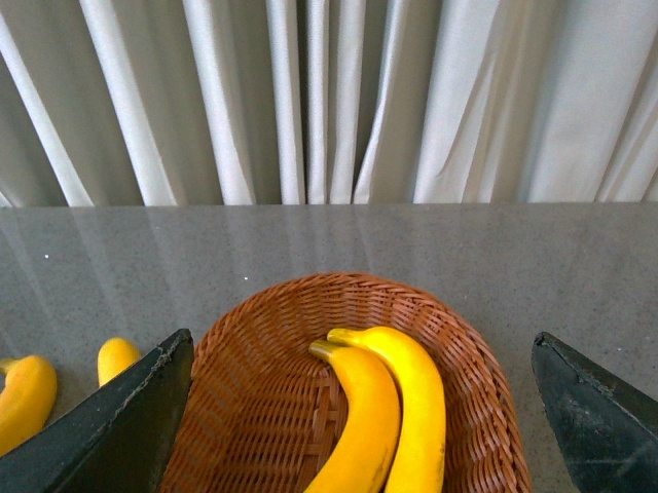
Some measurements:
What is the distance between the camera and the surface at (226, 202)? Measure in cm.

It's 68.6 centimetres away.

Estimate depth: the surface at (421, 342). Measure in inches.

Roughly 14.3 inches from the viewpoint.

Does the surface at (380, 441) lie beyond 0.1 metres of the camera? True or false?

true

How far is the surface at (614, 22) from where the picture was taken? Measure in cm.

I'd say 49.6 centimetres.

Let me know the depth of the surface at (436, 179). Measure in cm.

It's roughly 63.2 centimetres from the lens.

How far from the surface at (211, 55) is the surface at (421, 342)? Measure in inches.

Close to 17.9 inches.

